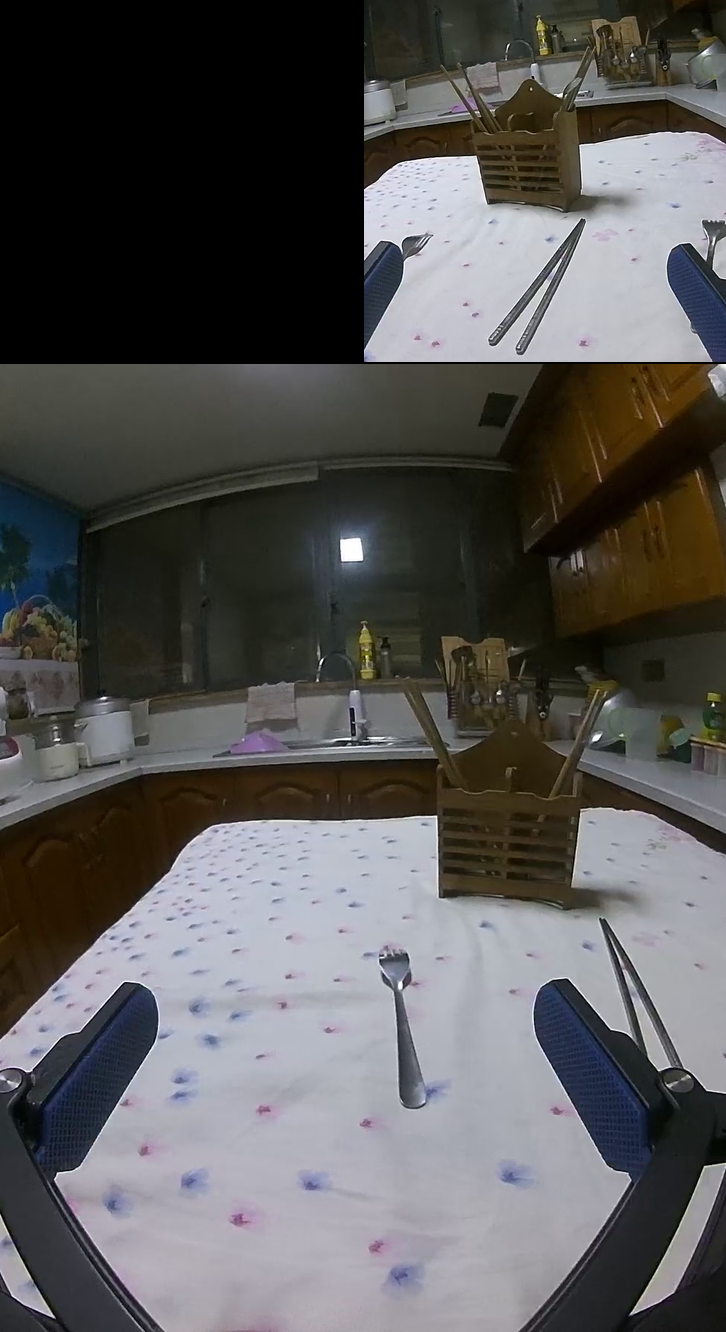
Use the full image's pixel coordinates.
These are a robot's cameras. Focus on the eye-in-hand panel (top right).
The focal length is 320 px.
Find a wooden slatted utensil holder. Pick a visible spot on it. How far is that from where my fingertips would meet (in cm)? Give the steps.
Where the fingertips would meet: pixel (535, 239), depth ~ 12.9 cm
Wooden slatted utensil holder: pixel (529, 167), depth ~ 45.1 cm
Forward = object depth - fingertip depth = 45.1 - 12.9 = 32.2 cm
Right of the fingertips ~ -0.6 cm
Down from the fingertips ~ -1.4 cm
Straight-line distance = sqrt(forward**2 + right**2 + down**2) = sqrt(32.2**2 + (-0.6)**2 + (-1.4)**2) = 32.2 cm
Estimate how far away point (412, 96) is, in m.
2.19
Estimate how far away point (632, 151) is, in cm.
65.4
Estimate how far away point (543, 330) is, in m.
0.22
